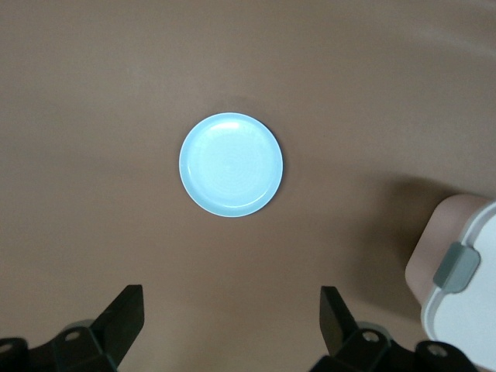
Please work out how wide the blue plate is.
Roughly 18.4 cm.
